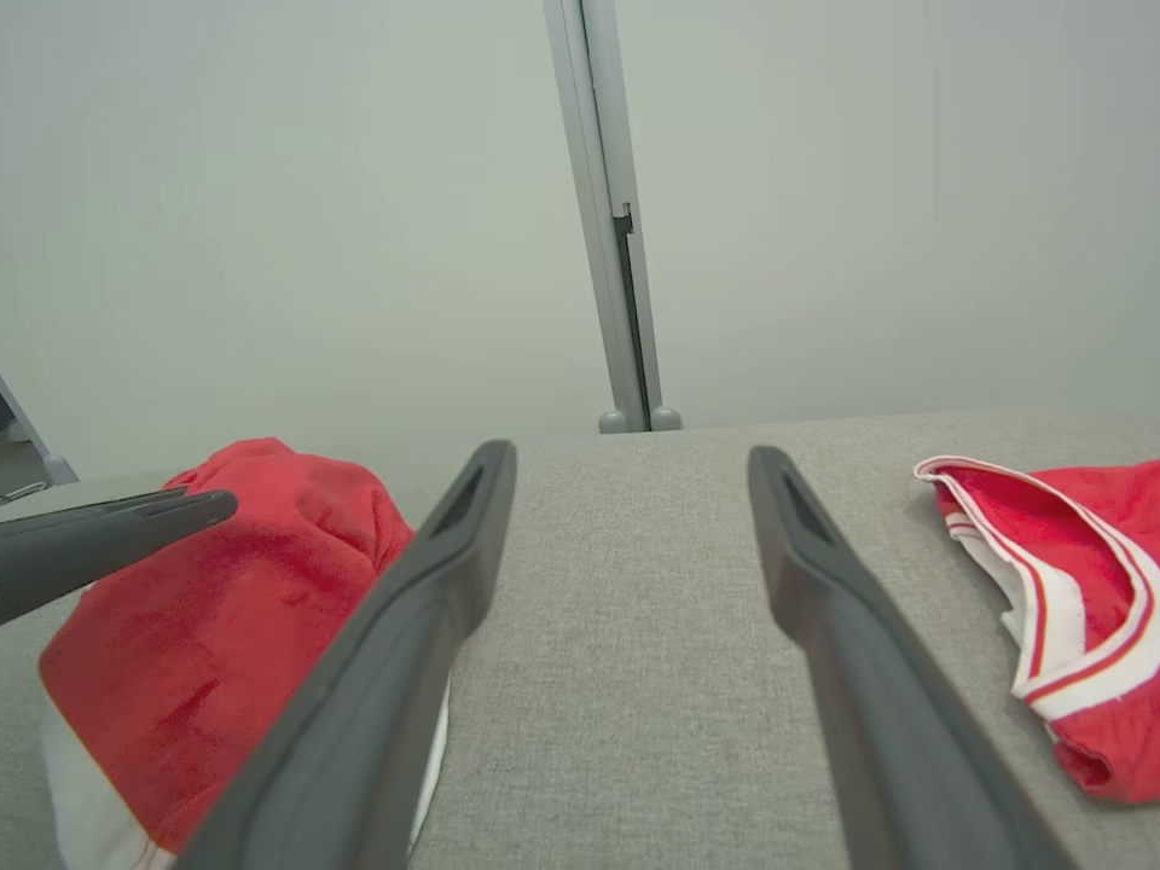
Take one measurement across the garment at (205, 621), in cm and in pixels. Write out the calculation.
Physical size ~ 18.5 cm
Edges: (57, 824), (326, 458)
Apparent size = sqrt((326 - 57)**2 + (824 - 458)**2) = 454 px
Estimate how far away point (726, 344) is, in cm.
71.8
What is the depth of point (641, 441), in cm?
47.4
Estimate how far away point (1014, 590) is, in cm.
25.6
